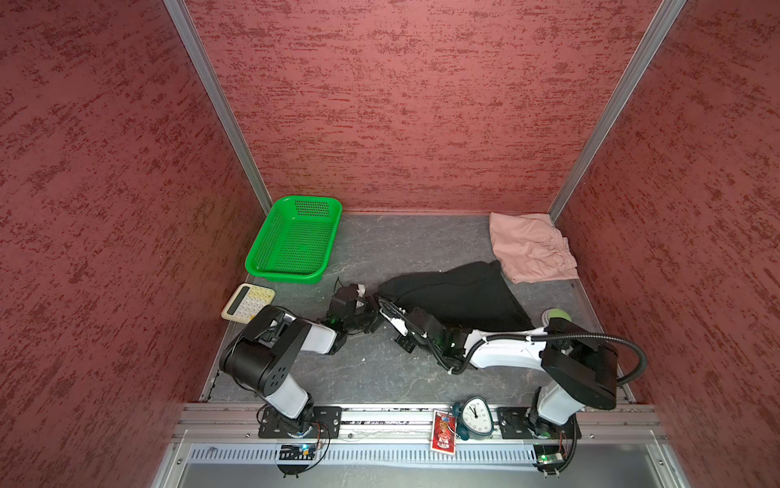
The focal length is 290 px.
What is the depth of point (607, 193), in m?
0.961
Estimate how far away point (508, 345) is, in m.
0.535
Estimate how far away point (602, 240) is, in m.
0.979
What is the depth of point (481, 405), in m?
0.749
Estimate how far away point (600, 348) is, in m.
0.481
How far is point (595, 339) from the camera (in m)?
0.483
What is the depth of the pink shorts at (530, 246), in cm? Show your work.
Endpoints: (492, 249), (569, 242)
Physical size ≈ 28.9 cm
Size in pixels = √((569 − 492)² + (249 − 242)²) = 77 px
Depth = focal length × physical size ÷ size in pixels = 290 × 28.9 ÷ 77 = 108.8 cm
